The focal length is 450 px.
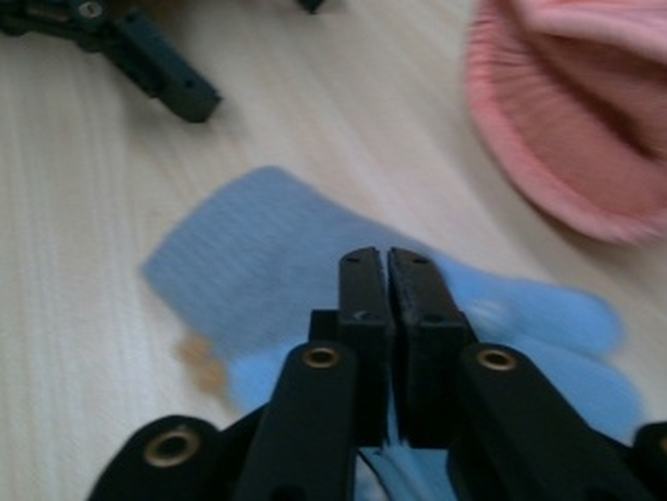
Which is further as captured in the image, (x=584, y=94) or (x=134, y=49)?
(x=134, y=49)

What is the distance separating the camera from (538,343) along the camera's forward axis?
0.114 meters

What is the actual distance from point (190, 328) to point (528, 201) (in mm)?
114

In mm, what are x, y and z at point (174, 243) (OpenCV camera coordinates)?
(-53, -2, 152)

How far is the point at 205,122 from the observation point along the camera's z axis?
182 mm

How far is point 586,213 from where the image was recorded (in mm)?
121

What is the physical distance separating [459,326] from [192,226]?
108 mm

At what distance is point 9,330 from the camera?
14.3 cm

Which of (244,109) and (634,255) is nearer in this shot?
(634,255)

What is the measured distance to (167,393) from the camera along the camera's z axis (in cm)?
12.7

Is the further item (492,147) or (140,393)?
(492,147)

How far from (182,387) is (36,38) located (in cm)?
20.2

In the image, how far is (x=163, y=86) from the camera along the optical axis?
16.7 cm

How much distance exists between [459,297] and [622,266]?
6.2cm

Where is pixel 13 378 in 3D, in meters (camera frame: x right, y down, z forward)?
(-0.095, 0.038, 0.134)

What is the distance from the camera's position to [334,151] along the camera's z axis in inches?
6.57

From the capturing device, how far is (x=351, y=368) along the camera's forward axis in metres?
0.066

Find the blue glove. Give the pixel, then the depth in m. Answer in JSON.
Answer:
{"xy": [272, 261], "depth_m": 0.131}
